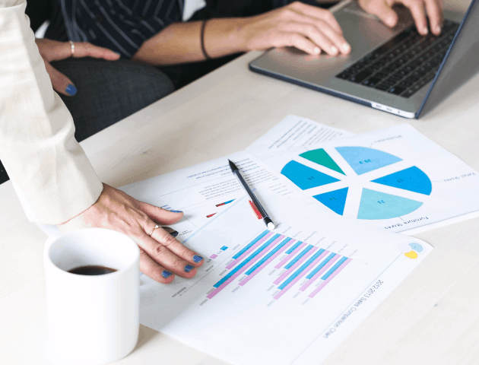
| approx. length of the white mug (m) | 0.120 |
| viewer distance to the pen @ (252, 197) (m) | 0.874 |
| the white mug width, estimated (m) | 0.081 |
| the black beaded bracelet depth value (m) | 1.337 |
